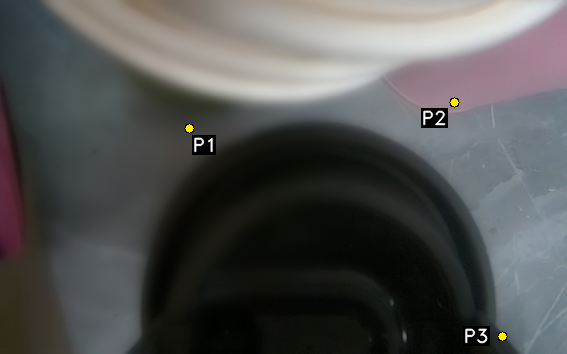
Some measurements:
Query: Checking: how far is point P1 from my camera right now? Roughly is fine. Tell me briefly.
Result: Its depth is about 165 millimetres.
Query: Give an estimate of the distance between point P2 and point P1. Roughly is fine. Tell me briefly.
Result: About 123 millimetres apart.
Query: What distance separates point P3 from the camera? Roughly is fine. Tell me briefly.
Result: It's 88 millimetres away.
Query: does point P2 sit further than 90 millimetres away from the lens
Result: yes
